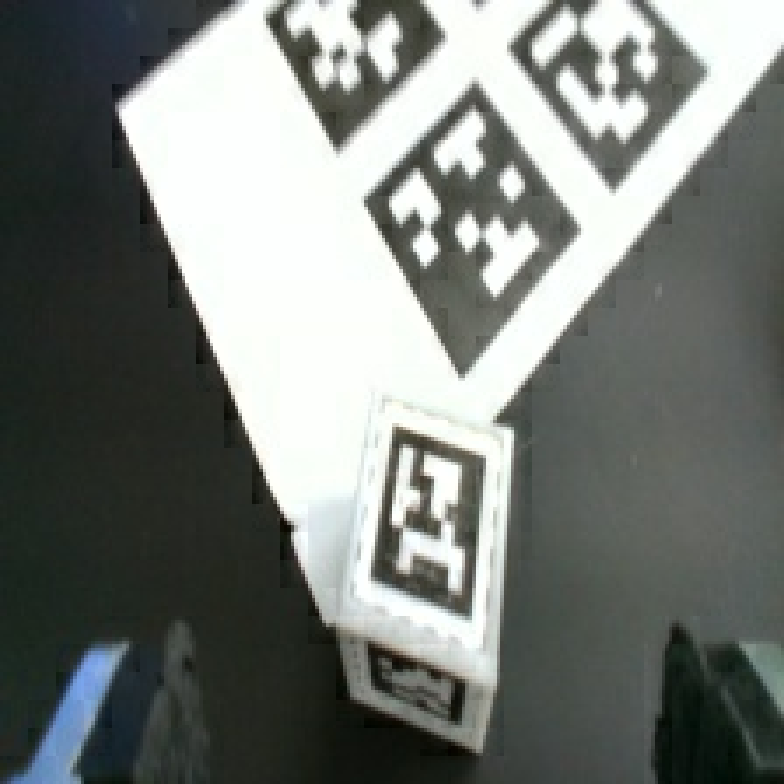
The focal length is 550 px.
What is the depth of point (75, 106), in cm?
19.2
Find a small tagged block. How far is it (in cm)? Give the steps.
Location: (418, 624)
Opposite edges: (346, 561), (502, 587)
Span in the image = √((502 - 346)² + (587 - 561)²) = 158 px
Physical span ≈ 3.0 cm
Depth = focal length · physical span / span in the image = 550 · 3.0 / 158 = 10.4 cm
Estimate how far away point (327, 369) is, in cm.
15.7
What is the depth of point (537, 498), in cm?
14.2
